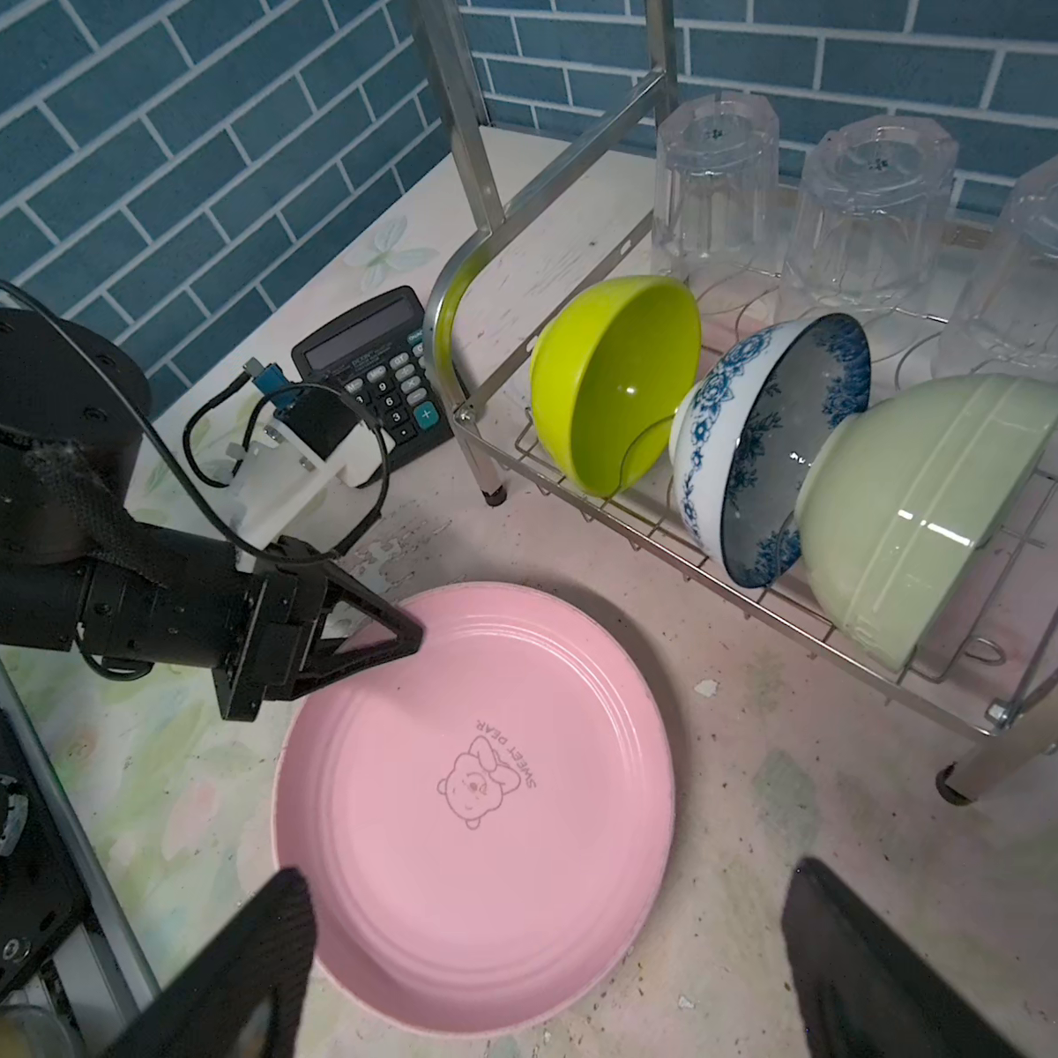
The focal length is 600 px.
Prompt: Which half of the photo could you skip when looking for the pale-green bowl at 915,503, left or right?
Response: Left.

Prompt: If you counted objects on each side of the photo's vertical midline, which side's count, left or right, would include the pale-green bowl at 915,503?
Response: Right.

